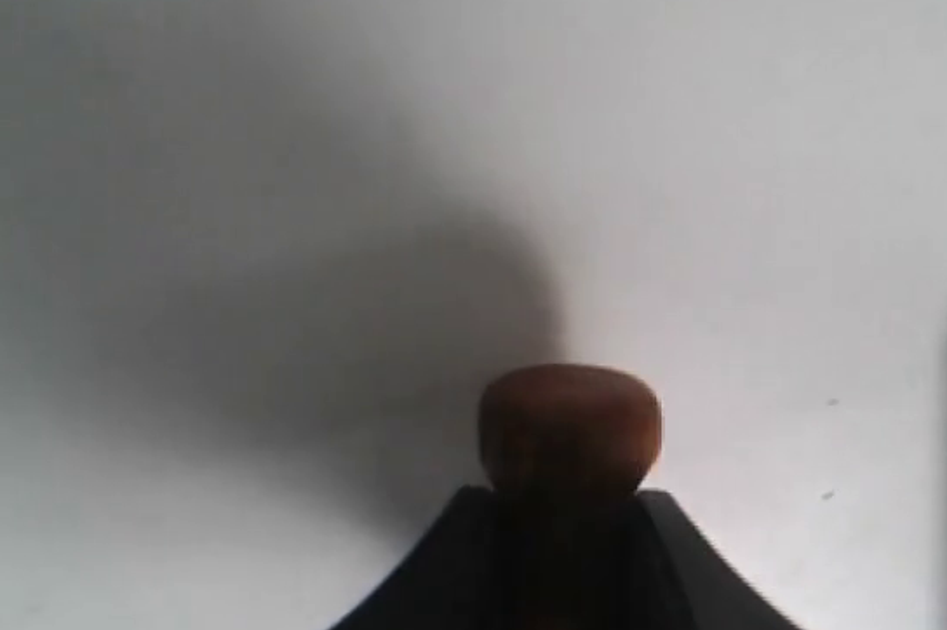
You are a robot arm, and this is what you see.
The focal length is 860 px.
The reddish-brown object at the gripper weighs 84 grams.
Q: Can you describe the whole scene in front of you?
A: Dark gripper fingers reach up from the bottom of the view, with a rounded reddish-brown object between them. Behind it is a plain, pale grey surface, with a broad soft shadow spreading across the left side.
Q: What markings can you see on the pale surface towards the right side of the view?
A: A few small dark specks
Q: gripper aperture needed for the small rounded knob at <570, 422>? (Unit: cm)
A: 2.4
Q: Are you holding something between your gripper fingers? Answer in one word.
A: Yes
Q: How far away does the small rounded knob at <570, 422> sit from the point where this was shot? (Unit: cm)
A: 10.6
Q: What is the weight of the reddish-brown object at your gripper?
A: 84 grams
